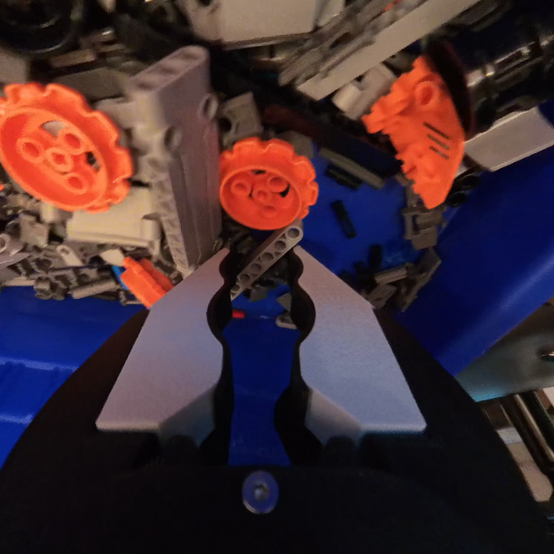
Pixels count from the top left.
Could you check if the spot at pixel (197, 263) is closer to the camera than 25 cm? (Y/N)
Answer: Y
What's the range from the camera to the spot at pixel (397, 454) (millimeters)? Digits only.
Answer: 59
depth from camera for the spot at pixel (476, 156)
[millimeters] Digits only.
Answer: 103
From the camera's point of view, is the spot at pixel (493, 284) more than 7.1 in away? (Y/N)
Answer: N
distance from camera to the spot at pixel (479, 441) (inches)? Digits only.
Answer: 2.4
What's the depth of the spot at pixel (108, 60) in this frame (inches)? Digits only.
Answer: 3.6
